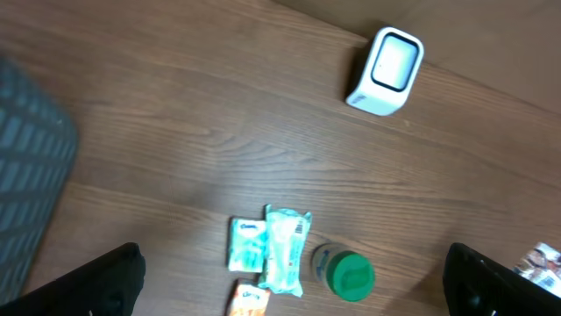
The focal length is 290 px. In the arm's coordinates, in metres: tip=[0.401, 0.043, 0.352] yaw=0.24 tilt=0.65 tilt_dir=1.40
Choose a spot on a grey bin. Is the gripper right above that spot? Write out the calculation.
Grey bin: at (38, 128)
Going straight down, the gripper lands at: (212, 210)
Offset right in the image: about -0.178 m
Offset up in the image: about 0.085 m
Image right, in the arm's axes = (cos(yaw), sin(yaw)) = (cos(0.24), sin(0.24)) = (0.971, 0.238)
Image up, in the arm's axes = (-sin(yaw), cos(yaw)) = (-0.238, 0.971)
Move = offset right * image right + offset up * image up = -0.178 * (0.971, 0.238) + 0.085 * (-0.238, 0.971) = (-0.193, 0.040) m
Target = tip + move = (0.401, 0.043) + (-0.193, 0.040) = (0.208, 0.083) m
Distance to move = sqrt((-0.193)^2 + 0.040^2) = 0.197 m
Lined up (within 0.02 m)? 0.197 >= 0.02, so no
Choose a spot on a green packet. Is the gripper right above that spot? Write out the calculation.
Green packet: at (248, 229)
Going straight down, the gripper lands at: (212, 210)
Offset right in the image: about 0.050 m
Offset up in the image: about -0.027 m
Image right, in the arm's axes = (cos(yaw), sin(yaw)) = (cos(0.24), sin(0.24)) = (0.971, 0.238)
Image up, in the arm's axes = (-sin(yaw), cos(yaw)) = (-0.238, 0.971)
Move = offset right * image right + offset up * image up = 0.050 * (0.971, 0.238) + (-0.027) * (-0.238, 0.971) = (0.055, -0.014) m
Target = tip + move = (0.401, 0.043) + (0.055, -0.014) = (0.456, 0.029) m
Distance to move = sqrt(0.055^2 + (-0.014)^2) = 0.057 m
Lined up (within 0.02 m)? 0.057 >= 0.02, so no
